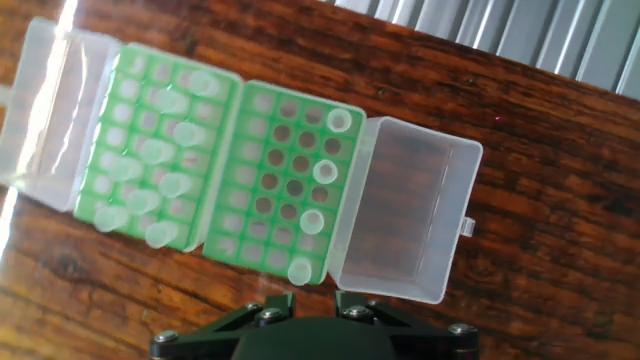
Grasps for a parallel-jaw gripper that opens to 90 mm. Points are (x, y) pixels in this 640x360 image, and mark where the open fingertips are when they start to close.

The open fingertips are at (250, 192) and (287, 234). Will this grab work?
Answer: No

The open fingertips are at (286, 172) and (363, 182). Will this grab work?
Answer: Yes

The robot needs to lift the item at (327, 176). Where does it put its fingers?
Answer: [[306, 150], [345, 191]]

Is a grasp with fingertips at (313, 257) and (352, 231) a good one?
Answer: No

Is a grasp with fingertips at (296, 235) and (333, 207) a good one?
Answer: Yes

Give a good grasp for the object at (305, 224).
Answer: [[287, 208], [338, 232]]

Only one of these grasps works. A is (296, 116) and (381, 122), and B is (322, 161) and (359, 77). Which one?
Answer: A

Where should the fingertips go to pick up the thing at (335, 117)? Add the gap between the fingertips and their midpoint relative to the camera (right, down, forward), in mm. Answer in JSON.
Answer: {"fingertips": [[310, 126], [367, 116]], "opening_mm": 38, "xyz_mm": [10, -35, 292]}

